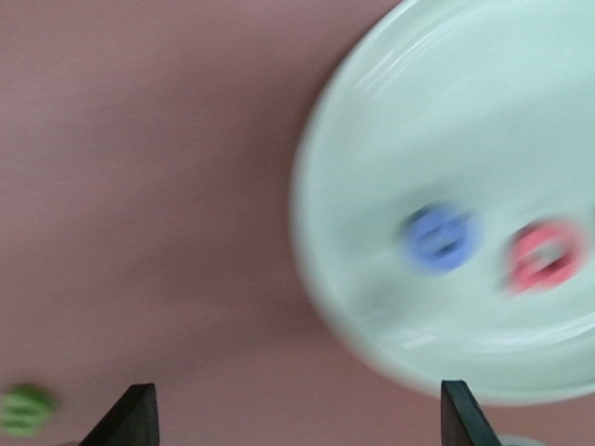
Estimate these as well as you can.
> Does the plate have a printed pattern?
No, the part of the plate in view looks plain, with only some shiny reflections.
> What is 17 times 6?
17 times 6 is 102.
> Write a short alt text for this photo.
A blurry view from above of a pale green plate holding small blue and red-pink pieces, with a green piece off to the left on a brownish-pink surface.
> Less than 4.9 inches from the camera: is that where pixel (573,39) is?
No.
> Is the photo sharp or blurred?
Blurred
> I want to know how far the red-pink letter @ (544,256) is from the round pale green plate @ (353,323). Use inches. Just the number.
3.7
> Give me the depth of the round pale green plate @ (353,323). Use inches. Just the number.
8.5
